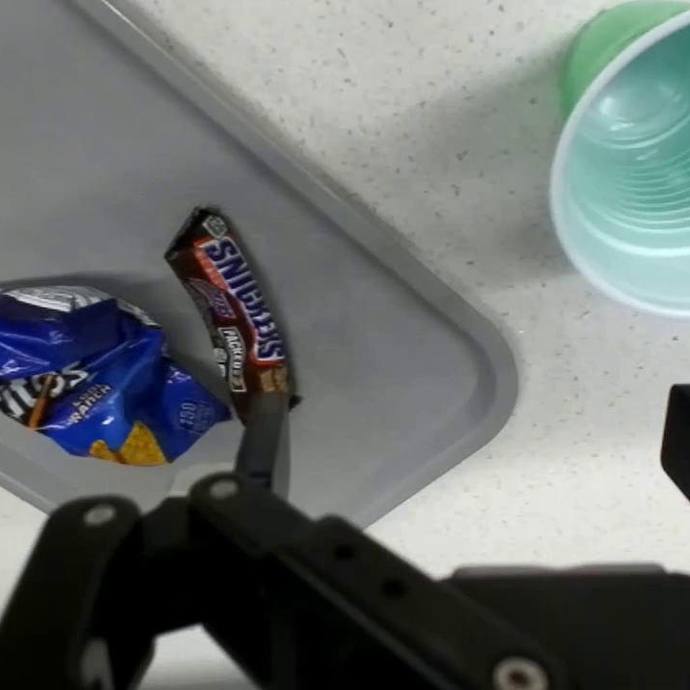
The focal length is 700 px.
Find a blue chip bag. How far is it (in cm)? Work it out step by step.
Position in the image: (59, 348)
Edge pixels: (13, 418), (121, 301)
Apparent size = sqrt((121 - 13)^2 + (418 - 301)^2) = 159 px
Physical size ≈ 7.3 cm
Depth = focal length * physical size / apparent size = 700 * 7.3 / 159 = 32.1 cm
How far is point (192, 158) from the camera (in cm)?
32.9
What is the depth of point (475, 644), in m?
0.072
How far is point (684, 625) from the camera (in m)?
0.084
